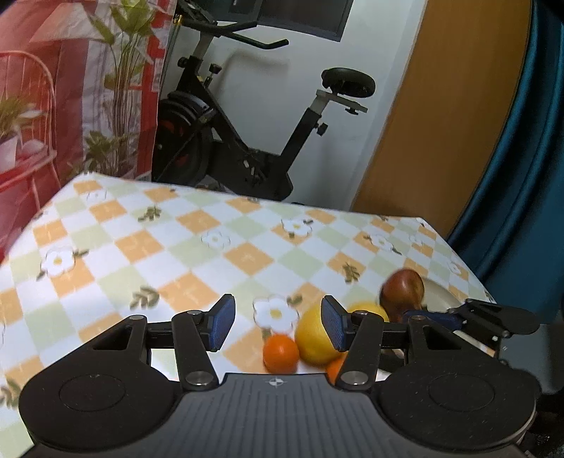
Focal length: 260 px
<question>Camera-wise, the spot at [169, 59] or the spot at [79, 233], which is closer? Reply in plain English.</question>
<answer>The spot at [79, 233], it seems.</answer>
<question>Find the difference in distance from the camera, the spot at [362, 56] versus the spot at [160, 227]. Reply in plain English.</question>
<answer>I'd say 59.2 cm.</answer>
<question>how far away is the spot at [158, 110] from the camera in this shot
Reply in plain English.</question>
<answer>It's 104.6 cm away.</answer>
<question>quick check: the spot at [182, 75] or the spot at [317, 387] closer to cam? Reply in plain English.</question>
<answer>Looks like the spot at [317, 387].</answer>
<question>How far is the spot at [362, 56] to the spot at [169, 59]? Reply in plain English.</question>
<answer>Just about 101.9 cm.</answer>
